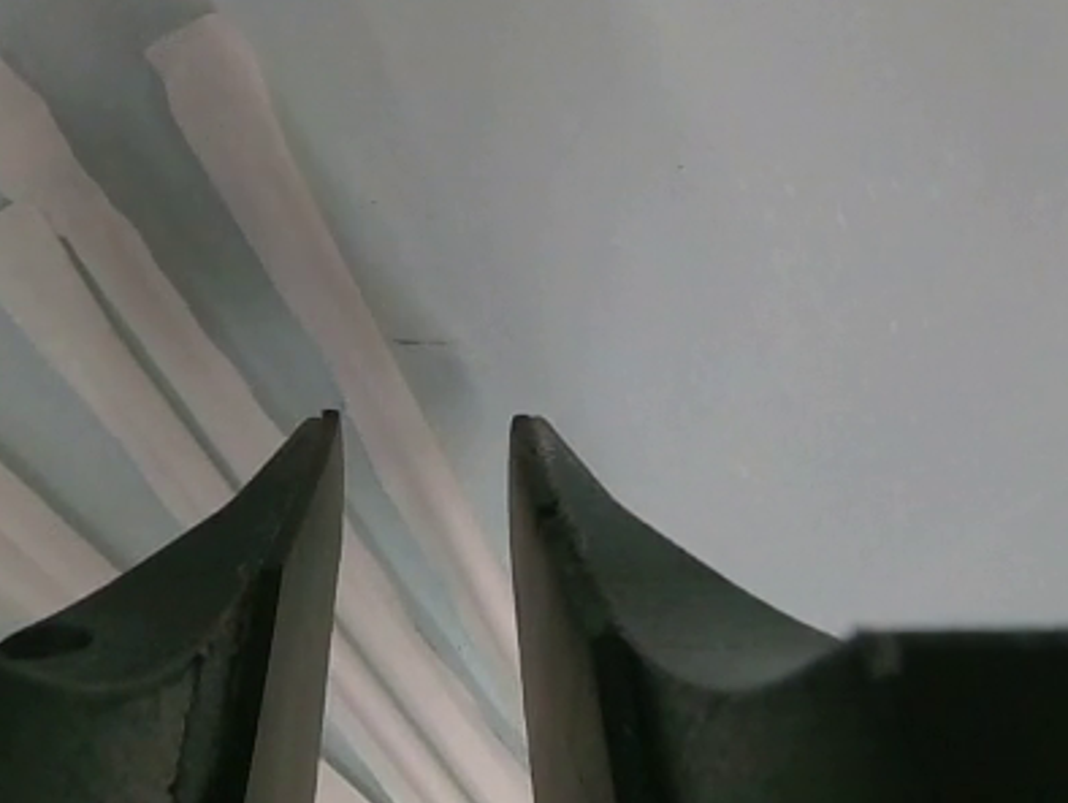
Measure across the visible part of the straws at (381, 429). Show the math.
True size ≈ 11.5 cm
Endpoints: (184, 29), (501, 671)
Size in pixels = sqrt((501 - 184)^2 + (671 - 29)^2) = 716 px
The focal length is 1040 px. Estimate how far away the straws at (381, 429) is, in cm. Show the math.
Depth = focal length * true size / size in pixels = 1040 * 11.5 / 716 = 16.7 cm
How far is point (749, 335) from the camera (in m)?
0.16
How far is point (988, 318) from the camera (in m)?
0.16
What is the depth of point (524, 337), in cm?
16.0
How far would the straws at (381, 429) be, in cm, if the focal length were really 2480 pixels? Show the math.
Depth = focal length * true size / size in pixels = 2480 * 11.5 / 716 = 39.8 cm
